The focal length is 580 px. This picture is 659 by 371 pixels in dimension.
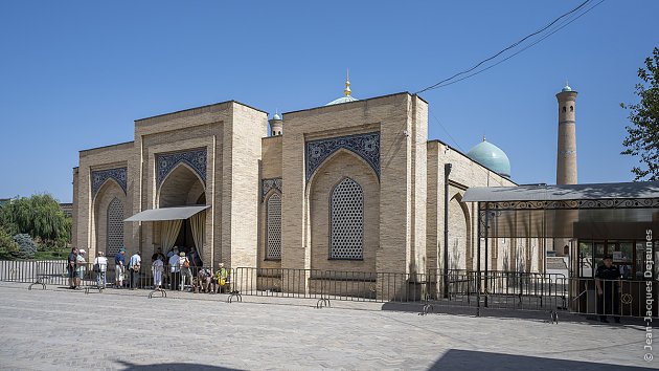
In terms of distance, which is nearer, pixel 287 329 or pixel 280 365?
pixel 280 365

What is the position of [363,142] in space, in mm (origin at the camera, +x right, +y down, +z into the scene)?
(1024, -1308, 17344)

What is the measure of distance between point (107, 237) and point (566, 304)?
1818cm

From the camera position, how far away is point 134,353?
26.3 ft

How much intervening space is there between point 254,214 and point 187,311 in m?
6.61

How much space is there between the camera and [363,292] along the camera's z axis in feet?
55.9

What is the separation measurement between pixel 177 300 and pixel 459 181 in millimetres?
9903

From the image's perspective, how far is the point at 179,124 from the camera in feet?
68.5

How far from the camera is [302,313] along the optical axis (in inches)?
511

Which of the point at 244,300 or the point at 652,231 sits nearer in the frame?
the point at 652,231

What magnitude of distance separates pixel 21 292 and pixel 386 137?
12162mm

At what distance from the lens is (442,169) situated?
18.0 m

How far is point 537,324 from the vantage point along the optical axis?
11.6 meters

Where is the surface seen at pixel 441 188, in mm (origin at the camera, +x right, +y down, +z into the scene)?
(3473, 81, 17781)

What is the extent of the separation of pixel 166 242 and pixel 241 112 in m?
5.76

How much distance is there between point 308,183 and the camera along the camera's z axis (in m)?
18.3

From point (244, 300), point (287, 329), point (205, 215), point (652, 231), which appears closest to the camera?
point (287, 329)

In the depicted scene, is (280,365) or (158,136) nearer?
(280,365)

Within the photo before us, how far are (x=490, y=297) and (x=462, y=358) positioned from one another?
1133cm

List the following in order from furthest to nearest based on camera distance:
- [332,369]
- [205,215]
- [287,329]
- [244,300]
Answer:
[205,215] → [244,300] → [287,329] → [332,369]

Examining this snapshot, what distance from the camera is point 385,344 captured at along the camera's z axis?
900 cm

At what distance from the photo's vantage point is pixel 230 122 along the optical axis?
1911 centimetres

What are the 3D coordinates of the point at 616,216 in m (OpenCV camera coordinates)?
(6.71, 0.72, 13.45)
